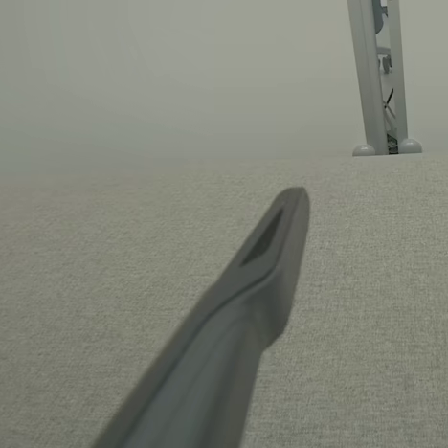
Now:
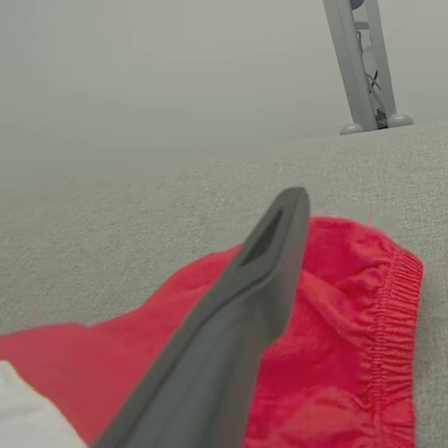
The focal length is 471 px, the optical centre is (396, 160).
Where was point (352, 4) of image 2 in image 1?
[376, 28]
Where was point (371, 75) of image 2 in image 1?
[385, 97]
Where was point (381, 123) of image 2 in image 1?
[391, 146]
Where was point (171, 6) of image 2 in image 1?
[210, 20]
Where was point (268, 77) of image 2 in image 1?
[291, 93]
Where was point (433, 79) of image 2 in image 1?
[444, 110]
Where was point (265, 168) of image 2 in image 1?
[294, 180]
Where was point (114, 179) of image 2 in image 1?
[152, 176]
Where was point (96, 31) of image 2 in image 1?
[136, 36]
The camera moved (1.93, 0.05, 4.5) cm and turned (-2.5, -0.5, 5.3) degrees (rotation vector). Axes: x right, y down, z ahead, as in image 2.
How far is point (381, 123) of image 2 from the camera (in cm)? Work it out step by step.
In image 1: (391, 146)
Lens distortion: small
Without the rotation = (391, 146) rotated by (2.5, 0.5, -5.3) degrees = (393, 126)
Parallax in x = 393 - 381 = 12 px
Pixels from centre = 393 - 396 = -3 px
Depth = (focal length * move right - pixels from centre * move ahead) / parallax = (471 * 1.93 - (-3) * 4.5) / 12 = (909.03 - (-13.5)) / 12 = 922.53 / 12 = 76.9 cm
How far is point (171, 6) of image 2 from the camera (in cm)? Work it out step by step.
In image 1: (210, 20)
Lens distortion: small
Without the rotation = (210, 20) rotated by (2.5, 0.5, -5.3) degrees = (199, 16)
Parallax in x = 199 - 171 = 28 px
Pixels from centre = 199 - 396 = -197 px
Depth = (focal length * move right - pixels from centre * move ahead) / parallax = (471 * 1.93 - (-197) * 4.5) / 28 = (909.03 - (-886.5)) / 28 = 1795.53 / 28 = 64.1 cm
